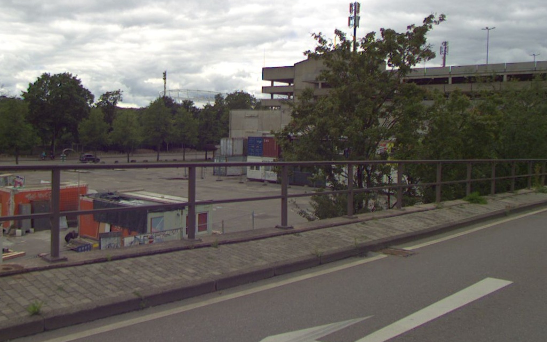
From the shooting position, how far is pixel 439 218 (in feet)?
36.6

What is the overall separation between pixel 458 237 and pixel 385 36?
28.6ft

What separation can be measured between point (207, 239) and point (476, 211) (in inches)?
739

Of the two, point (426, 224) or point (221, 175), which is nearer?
point (426, 224)

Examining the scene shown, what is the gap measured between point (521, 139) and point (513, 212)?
41.2ft

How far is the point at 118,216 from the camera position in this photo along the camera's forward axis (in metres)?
27.0

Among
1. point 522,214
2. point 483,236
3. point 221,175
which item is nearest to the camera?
point 483,236

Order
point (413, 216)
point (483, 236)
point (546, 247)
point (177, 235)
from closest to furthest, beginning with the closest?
point (546, 247) < point (483, 236) < point (413, 216) < point (177, 235)

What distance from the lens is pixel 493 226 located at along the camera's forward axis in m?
11.2

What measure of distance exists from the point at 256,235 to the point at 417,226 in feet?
82.6

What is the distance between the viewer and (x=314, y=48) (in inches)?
742

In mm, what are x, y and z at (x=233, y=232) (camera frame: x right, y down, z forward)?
(-2660, 3893, 34993)

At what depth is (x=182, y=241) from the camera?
27762 millimetres

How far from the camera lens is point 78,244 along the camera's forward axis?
27.9m

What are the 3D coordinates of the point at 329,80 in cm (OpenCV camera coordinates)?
(171, -277, 1735)

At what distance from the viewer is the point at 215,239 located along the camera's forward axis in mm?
30866

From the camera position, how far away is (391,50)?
18450 mm

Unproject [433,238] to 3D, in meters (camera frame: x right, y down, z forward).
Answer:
(2.59, 1.07, 9.58)

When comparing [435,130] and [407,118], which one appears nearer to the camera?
[435,130]

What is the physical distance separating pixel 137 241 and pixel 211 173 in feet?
186

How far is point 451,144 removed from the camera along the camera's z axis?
17152 millimetres

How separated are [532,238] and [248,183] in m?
57.3

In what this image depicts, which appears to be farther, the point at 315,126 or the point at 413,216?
the point at 315,126
